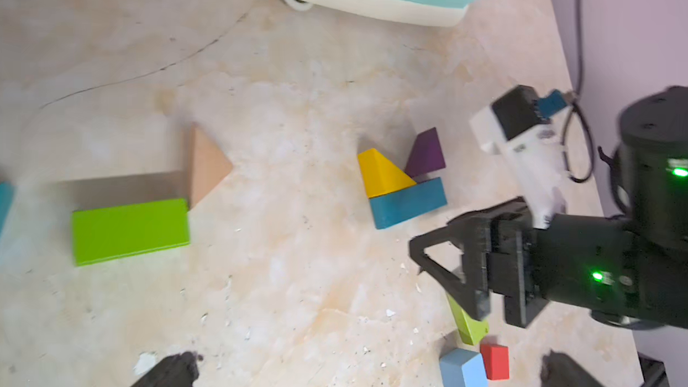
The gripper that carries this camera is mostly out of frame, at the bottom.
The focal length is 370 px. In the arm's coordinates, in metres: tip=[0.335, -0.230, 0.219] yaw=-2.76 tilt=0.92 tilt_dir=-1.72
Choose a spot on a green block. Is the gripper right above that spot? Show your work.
Green block: pixel (115, 232)
Spot straight below the gripper: (199, 318)
Offset right in the image: about -0.058 m
Offset up in the image: about 0.049 m
Image right, in the arm's axes = (cos(yaw), sin(yaw)) = (cos(-2.76), sin(-2.76)) = (-0.928, -0.372)
Image up, in the arm's axes = (-sin(yaw), cos(yaw)) = (0.372, -0.928)
Move = offset right * image right + offset up * image up = -0.058 * (-0.928, -0.372) + 0.049 * (0.372, -0.928) = (0.072, -0.024) m
New position = tip + move = (0.335, -0.230) + (0.072, -0.024) = (0.407, -0.254) m
Distance to move = sqrt(0.072^2 + (-0.024)^2) = 0.076 m
Lined up (within 0.02 m)? 0.076 >= 0.02, so no
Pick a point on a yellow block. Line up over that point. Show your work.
Yellow block: pixel (384, 179)
Spot straight below the gripper: (199, 318)
Offset right in the image: about 0.141 m
Offset up in the image: about 0.107 m
Image right, in the arm's axes = (cos(yaw), sin(yaw)) = (cos(-2.76), sin(-2.76)) = (-0.928, -0.372)
Image up, in the arm's axes = (-sin(yaw), cos(yaw)) = (0.372, -0.928)
Move = offset right * image right + offset up * image up = 0.141 * (-0.928, -0.372) + 0.107 * (0.372, -0.928) = (-0.091, -0.152) m
New position = tip + move = (0.335, -0.230) + (-0.091, -0.152) = (0.244, -0.382) m
Distance to move = sqrt((-0.091)^2 + (-0.152)^2) = 0.177 m
Already lined up (within 0.02 m)? 0.177 >= 0.02, so no
